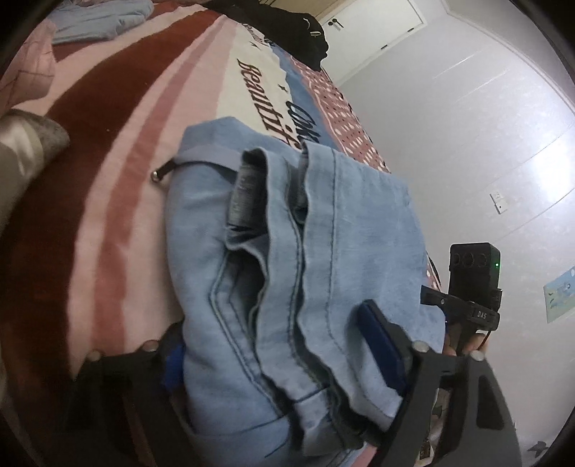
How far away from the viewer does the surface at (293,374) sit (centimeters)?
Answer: roughly 7.9 centimeters
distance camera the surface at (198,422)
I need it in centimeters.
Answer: roughly 6.1 centimeters
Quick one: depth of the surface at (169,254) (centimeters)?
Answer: roughly 8.5 centimeters
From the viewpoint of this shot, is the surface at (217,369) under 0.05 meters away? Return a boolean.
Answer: false
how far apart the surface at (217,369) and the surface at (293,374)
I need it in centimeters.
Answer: roughly 3.1 centimeters
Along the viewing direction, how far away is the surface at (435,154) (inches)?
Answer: roughly 57.0 inches
